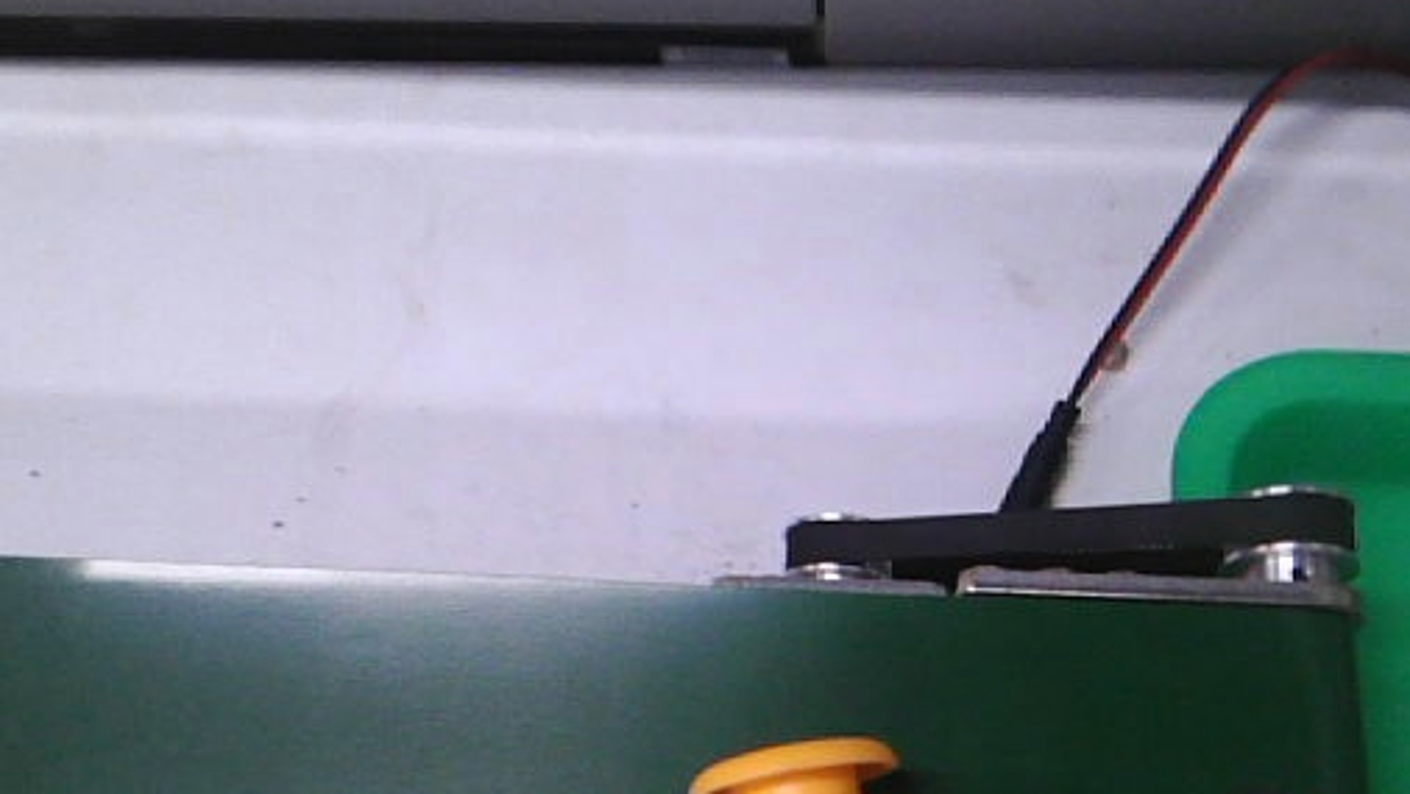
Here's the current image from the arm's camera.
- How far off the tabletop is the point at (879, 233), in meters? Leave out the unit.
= 0.000
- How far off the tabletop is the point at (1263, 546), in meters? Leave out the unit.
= 0.068
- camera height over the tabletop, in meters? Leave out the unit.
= 0.328
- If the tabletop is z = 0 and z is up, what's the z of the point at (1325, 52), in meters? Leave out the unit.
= 0.015
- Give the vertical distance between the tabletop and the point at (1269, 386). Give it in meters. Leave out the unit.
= 0.033
